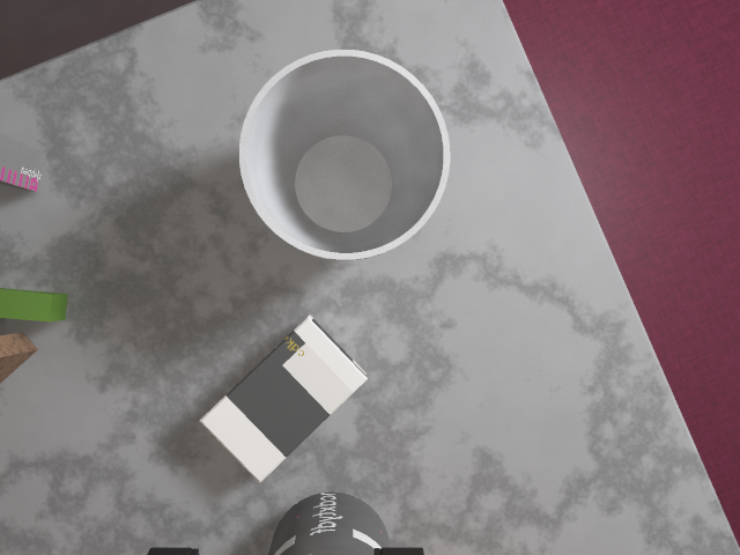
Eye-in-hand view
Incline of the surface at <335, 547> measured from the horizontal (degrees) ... 90
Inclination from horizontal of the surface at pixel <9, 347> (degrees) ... 90
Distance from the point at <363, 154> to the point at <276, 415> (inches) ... 5
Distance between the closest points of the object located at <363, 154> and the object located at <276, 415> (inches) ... 1
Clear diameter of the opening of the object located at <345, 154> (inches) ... 3
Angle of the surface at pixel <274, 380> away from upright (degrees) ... 90
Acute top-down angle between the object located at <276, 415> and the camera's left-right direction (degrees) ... 44
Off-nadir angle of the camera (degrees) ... 3
